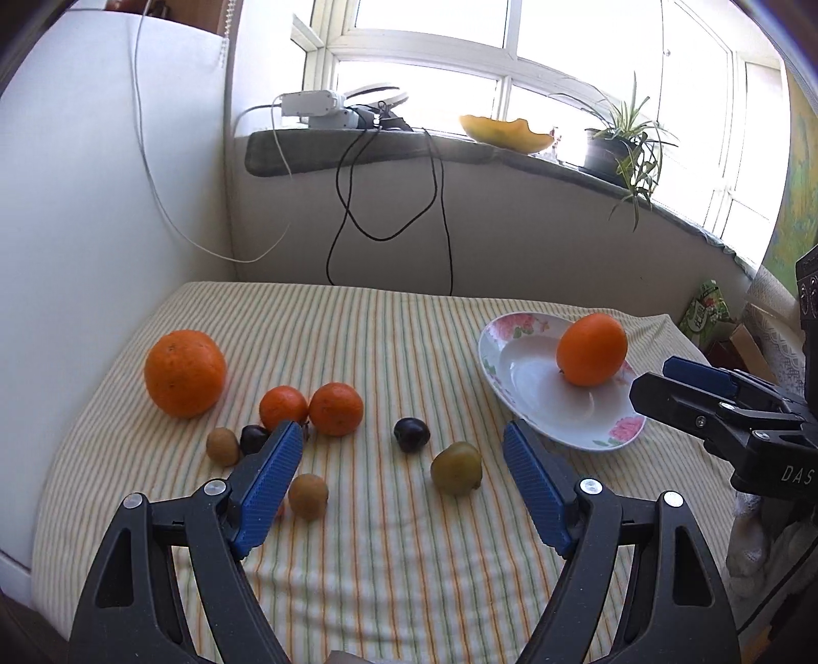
When the green plum seen at (456, 469) and the floral white plate are compared by distance to the camera, the closer is the green plum.
The physical width of the dark plum seen at (412, 433) comes out to 0.9 inches.
The distance between the lens and the dark plum seen at (412, 433) is 8.0 inches.
